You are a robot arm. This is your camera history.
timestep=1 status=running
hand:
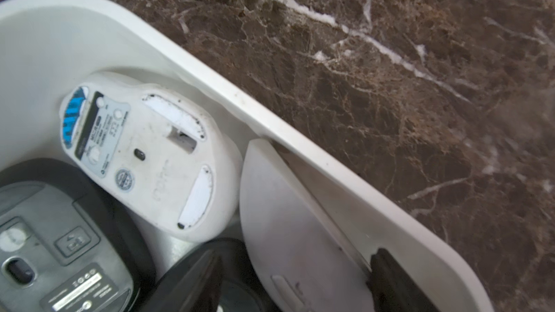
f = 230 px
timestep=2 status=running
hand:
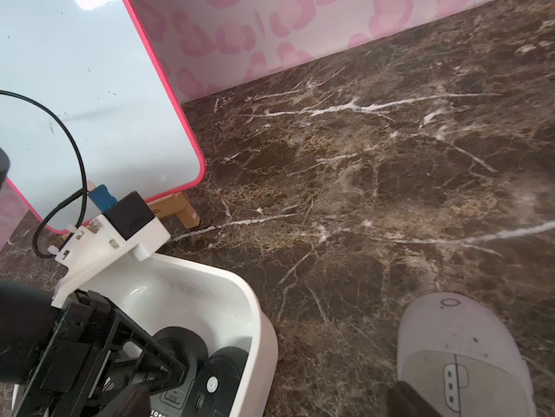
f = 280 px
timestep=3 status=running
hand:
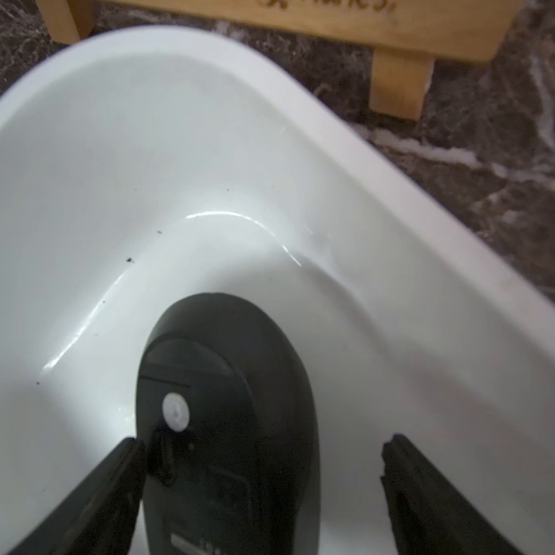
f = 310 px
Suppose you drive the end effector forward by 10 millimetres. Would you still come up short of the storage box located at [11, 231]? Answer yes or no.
Yes

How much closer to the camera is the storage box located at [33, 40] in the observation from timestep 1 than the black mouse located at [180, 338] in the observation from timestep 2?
140 millimetres

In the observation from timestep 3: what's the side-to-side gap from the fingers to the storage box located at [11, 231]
Left 72 millimetres

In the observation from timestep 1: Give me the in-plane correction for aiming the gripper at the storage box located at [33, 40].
Left 114 millimetres, then up 75 millimetres

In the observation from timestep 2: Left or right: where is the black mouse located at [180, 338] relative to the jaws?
Left

